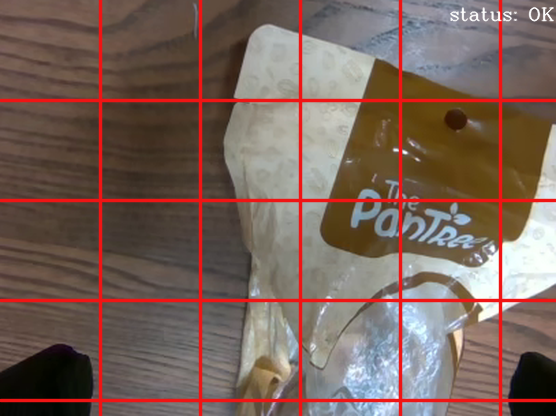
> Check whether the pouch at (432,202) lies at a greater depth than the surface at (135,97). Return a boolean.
False
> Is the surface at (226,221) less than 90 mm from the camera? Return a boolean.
False
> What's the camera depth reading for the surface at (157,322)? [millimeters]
221
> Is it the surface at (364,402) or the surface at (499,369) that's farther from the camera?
surface at (499,369)
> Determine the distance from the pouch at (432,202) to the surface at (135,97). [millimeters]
128
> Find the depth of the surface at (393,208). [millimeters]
146
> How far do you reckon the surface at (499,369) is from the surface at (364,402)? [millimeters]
90
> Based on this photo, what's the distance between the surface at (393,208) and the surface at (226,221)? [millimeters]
85
